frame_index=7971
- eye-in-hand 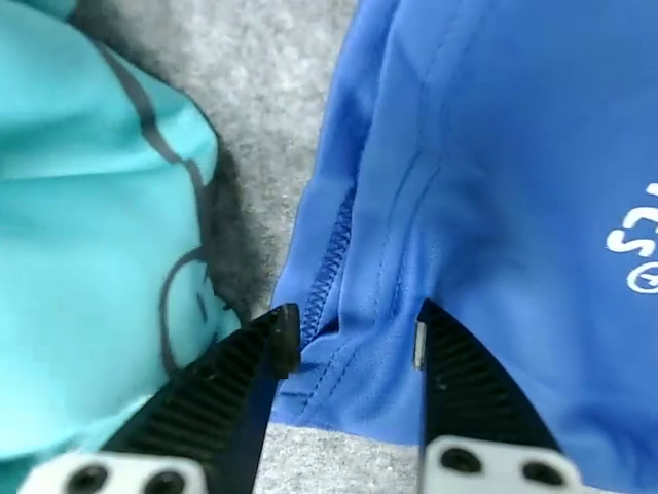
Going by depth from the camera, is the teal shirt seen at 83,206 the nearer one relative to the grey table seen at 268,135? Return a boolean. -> true
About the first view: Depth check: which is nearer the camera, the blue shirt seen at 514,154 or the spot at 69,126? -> Going with the spot at 69,126.
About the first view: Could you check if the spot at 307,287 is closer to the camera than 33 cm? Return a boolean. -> true
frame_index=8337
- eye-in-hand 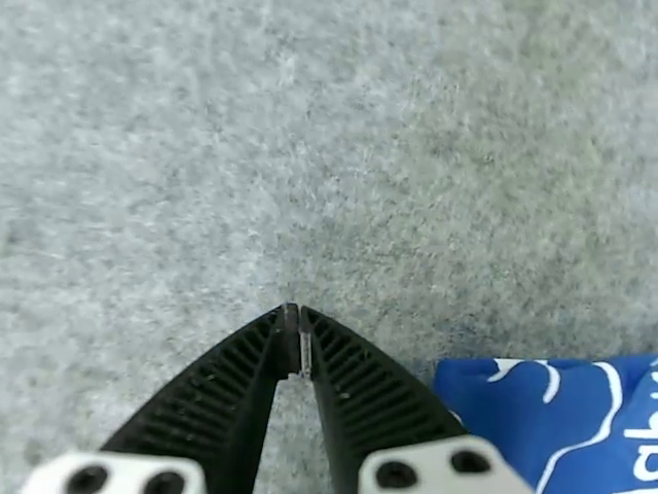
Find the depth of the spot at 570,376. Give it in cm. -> Close to 13.4 cm.
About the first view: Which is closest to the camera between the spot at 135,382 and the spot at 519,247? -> The spot at 135,382 sits closer.
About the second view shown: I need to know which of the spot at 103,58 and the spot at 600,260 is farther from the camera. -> My answer is the spot at 600,260.
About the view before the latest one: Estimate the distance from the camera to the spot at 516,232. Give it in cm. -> Its depth is about 12.5 cm.
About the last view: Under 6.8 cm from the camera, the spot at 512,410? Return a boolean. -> false
